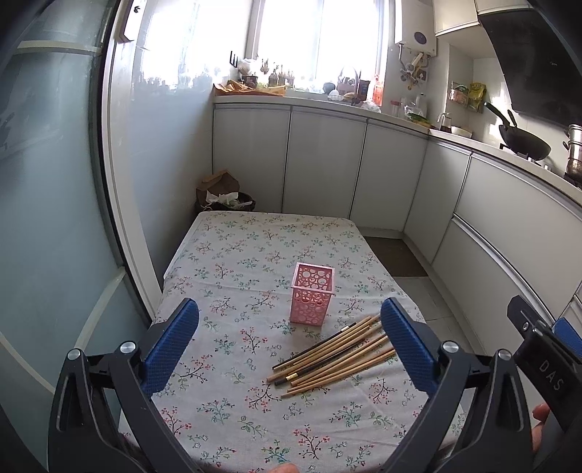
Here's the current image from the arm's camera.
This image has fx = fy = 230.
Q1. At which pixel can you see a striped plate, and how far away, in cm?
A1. The camera can't see the striped plate from here.

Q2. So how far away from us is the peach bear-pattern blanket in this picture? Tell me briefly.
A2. This photo doesn't show any peach bear-pattern blanket.

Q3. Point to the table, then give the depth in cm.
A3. (254,239), 67.2cm

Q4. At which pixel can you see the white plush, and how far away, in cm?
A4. I can't tell, because I don't see any white plush.

